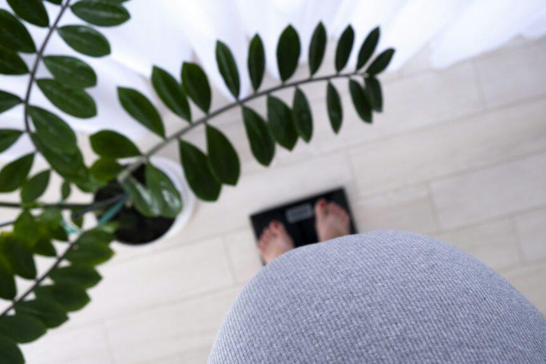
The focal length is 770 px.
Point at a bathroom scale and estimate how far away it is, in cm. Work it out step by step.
Pixel: (299, 216)
Edge pixels: (253, 227), (348, 206)
Size in the image = √((348 − 253)² + (227 − 206)²) = 97 px
Physical size ≈ 27.0 cm
Depth = focal length × physical size ÷ size in the image = 770 × 27.0 ÷ 97 = 214.3 cm
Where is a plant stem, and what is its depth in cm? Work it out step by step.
Pixel: (218, 112)
Edge pixels: (117, 177), (363, 72)
Size in the image = √((363 − 117)² + (177 − 72)²) = 267 px
Physical size ≈ 51.7 cm
Depth = focal length × physical size ÷ size in the image = 770 × 51.7 ÷ 267 = 149.1 cm
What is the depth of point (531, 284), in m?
2.162
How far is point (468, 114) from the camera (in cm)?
211.5
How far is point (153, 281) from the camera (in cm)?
213.0
